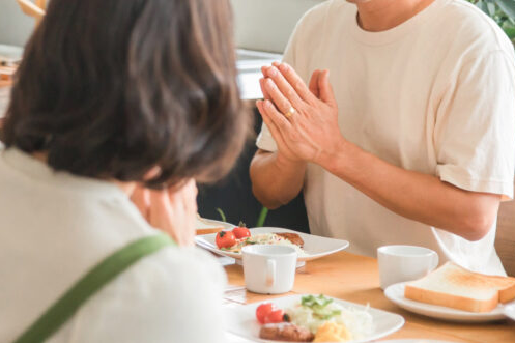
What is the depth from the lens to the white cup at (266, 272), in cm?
159.8
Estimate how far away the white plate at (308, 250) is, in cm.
184.9
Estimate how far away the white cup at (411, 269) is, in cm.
163.7
